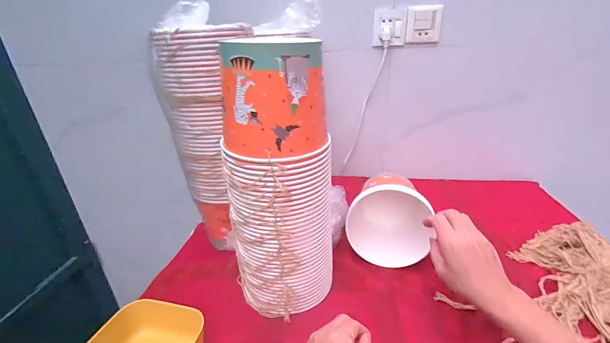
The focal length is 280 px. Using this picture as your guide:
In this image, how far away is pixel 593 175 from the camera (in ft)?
2.07

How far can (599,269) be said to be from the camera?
0.48 m

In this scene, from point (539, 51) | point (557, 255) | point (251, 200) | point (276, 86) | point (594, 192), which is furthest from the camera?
point (539, 51)

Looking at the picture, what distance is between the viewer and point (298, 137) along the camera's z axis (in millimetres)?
354

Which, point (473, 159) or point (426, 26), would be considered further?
point (473, 159)

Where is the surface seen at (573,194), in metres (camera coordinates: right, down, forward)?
(0.650, 0.056, 0.686)

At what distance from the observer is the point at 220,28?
0.45 meters

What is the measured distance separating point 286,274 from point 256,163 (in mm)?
186

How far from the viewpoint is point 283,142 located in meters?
0.35

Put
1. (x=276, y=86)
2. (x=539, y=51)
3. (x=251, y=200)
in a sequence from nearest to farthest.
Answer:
(x=276, y=86) < (x=251, y=200) < (x=539, y=51)

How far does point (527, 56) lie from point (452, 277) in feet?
2.36

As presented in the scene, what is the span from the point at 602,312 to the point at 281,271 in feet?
1.61

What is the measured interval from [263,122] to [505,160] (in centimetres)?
82.3

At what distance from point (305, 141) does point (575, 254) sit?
1.819ft

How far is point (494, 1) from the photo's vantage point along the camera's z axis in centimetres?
82.2

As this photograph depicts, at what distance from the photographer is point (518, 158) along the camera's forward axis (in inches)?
32.00

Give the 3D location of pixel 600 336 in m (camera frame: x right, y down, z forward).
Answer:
(0.430, 0.240, 0.412)

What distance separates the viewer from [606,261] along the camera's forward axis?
0.49 m

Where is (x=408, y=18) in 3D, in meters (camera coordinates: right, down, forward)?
(0.270, -0.399, 0.741)

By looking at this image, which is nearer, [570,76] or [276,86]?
[276,86]

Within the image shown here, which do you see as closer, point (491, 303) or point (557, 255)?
point (491, 303)

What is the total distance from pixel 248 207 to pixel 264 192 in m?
0.04

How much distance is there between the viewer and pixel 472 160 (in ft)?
2.92
